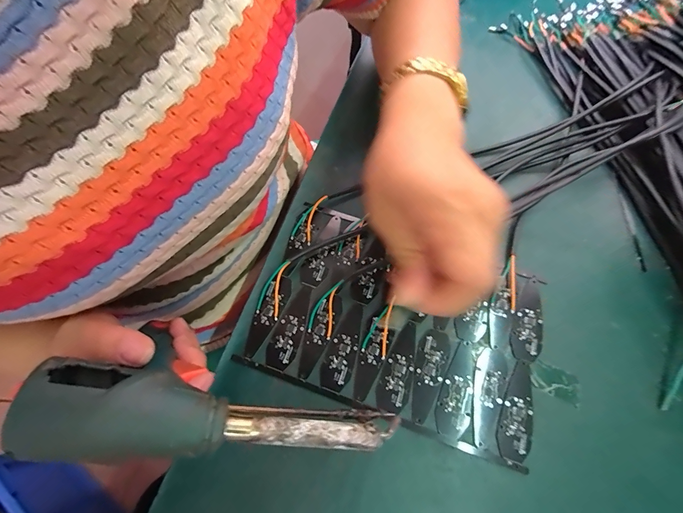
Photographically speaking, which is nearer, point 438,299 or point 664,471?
point 438,299

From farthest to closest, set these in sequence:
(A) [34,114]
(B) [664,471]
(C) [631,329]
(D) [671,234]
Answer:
(D) [671,234]
(C) [631,329]
(B) [664,471]
(A) [34,114]

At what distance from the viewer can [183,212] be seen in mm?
181

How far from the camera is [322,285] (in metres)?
0.261

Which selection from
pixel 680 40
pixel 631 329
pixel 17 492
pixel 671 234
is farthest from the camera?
pixel 17 492

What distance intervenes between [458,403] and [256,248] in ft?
0.724

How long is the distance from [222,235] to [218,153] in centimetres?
6.8

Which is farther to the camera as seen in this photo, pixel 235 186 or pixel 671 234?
pixel 671 234

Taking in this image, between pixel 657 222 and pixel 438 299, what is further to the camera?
pixel 657 222

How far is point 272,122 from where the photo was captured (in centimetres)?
19.4

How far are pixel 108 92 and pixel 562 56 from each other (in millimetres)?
439

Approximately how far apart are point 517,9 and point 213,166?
454mm

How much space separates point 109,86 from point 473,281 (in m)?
0.181

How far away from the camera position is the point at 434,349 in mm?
241

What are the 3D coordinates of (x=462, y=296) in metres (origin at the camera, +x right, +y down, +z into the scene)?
(0.054, 0.018, 0.145)

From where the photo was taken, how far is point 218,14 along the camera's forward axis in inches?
6.09

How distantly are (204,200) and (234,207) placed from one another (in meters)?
0.026

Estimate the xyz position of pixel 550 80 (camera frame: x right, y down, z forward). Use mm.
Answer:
(234, -197, 363)

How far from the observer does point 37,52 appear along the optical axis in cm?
13.0

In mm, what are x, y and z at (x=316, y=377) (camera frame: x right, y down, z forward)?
(-18, 87, 233)

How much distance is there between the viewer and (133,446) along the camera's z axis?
0.146 meters

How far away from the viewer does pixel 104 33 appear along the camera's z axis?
0.445ft

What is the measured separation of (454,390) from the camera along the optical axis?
0.756 feet
